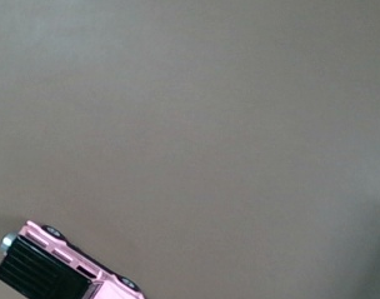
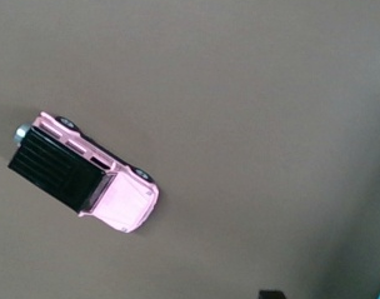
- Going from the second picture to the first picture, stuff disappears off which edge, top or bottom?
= bottom
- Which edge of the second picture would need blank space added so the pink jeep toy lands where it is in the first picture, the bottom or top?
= top
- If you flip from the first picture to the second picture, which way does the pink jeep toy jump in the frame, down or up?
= up
